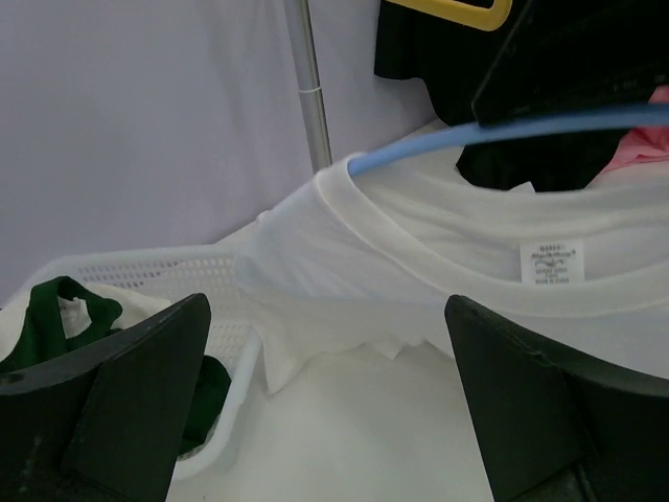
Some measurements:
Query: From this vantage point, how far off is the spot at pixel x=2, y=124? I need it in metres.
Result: 0.450
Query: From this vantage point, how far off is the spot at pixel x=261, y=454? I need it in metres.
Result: 0.406
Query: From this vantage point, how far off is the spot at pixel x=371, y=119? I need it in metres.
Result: 0.753
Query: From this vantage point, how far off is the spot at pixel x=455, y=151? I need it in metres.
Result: 0.740
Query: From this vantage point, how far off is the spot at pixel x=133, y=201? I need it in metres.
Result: 0.574
